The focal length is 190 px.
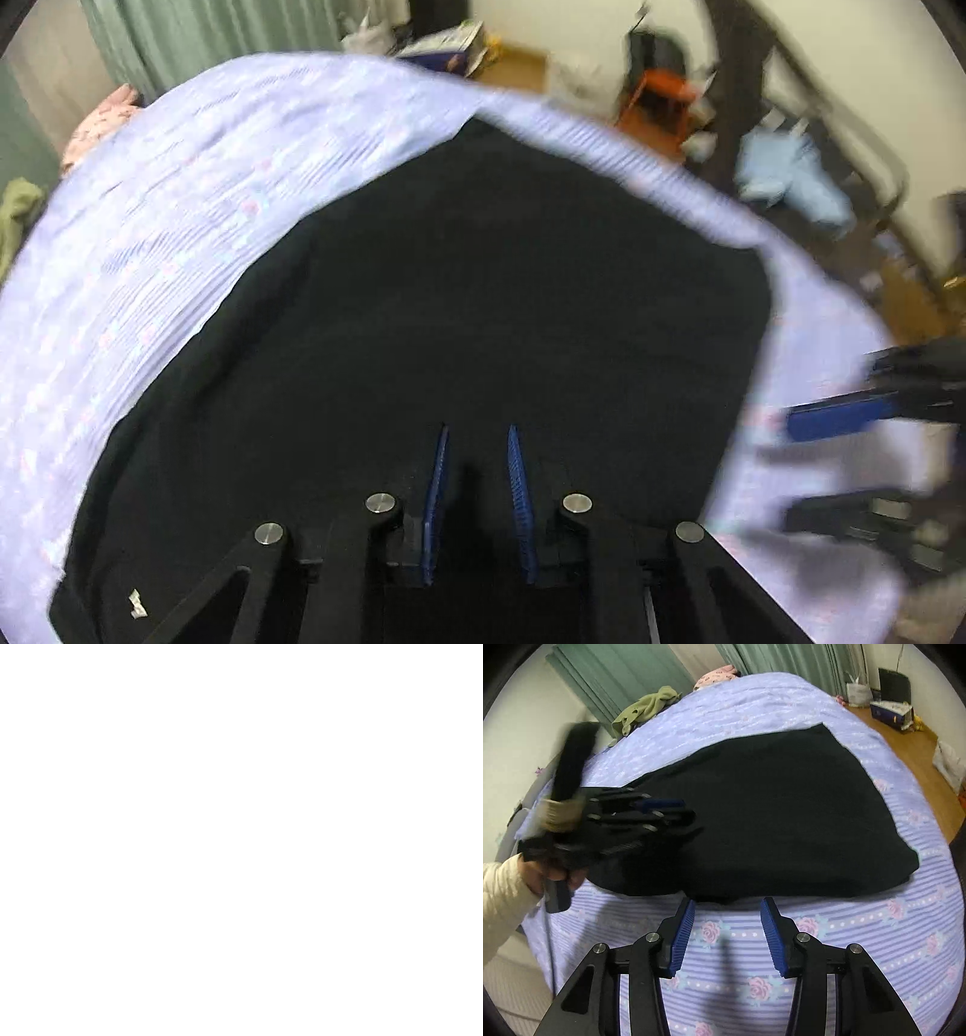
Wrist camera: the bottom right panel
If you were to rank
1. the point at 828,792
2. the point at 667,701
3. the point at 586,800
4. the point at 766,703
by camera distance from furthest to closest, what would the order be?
1. the point at 667,701
2. the point at 766,703
3. the point at 828,792
4. the point at 586,800

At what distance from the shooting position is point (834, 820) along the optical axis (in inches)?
6.33

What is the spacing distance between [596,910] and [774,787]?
12.11 inches

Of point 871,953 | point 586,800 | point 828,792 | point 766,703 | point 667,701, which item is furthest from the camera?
point 667,701

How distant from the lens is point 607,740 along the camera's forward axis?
1888 mm

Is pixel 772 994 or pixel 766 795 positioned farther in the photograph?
pixel 766 795

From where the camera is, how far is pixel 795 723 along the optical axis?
287 mm

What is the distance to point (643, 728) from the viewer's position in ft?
2.576

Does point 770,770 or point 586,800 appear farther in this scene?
point 770,770

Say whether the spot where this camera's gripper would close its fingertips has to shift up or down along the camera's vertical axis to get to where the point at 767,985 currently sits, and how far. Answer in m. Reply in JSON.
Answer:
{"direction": "down", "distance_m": 0.068}

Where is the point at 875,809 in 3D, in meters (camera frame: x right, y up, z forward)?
(0.161, 0.046, 0.150)

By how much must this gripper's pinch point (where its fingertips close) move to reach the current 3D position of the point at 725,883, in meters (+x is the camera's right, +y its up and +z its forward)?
(-0.003, 0.008, 0.036)

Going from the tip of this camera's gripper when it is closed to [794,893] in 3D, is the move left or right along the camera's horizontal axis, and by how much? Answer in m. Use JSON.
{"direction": "right", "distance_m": 0.053}

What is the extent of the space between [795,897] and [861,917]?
0.061 metres

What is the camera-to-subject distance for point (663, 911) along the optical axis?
18.4 cm

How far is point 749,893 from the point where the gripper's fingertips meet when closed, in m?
0.030

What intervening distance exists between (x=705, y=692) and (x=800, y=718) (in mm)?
830

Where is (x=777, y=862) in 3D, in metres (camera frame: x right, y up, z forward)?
(0.044, -0.010, 0.156)

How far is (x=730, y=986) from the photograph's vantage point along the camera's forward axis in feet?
0.407

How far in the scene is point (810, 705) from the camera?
32.6 cm

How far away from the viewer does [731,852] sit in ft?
0.589

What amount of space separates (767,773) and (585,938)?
366 mm

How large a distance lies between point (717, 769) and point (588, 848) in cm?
22.3

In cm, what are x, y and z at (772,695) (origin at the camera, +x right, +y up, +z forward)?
(14.1, 48.2, 41.1)

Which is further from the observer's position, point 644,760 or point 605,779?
point 605,779

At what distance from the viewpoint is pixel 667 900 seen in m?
0.189

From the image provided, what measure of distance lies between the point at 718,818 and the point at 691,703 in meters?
0.854
